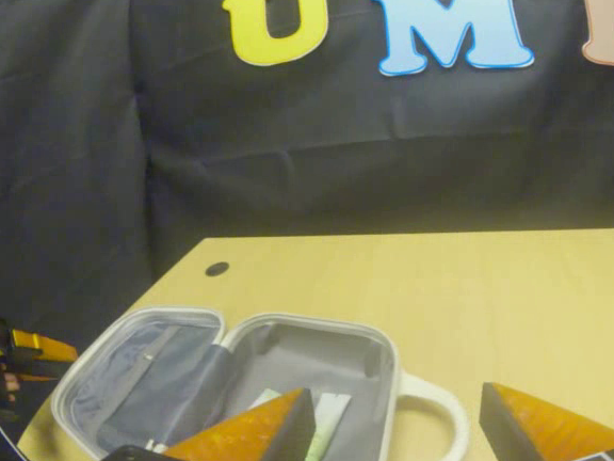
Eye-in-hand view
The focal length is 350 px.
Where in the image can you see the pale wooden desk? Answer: (561, 321)
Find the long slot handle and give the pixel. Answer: Long slot handle not found
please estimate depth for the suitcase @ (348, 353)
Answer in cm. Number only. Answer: 36.8
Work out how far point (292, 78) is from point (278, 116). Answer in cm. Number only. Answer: 11.1
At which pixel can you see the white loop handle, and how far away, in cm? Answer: (443, 439), 25.5cm
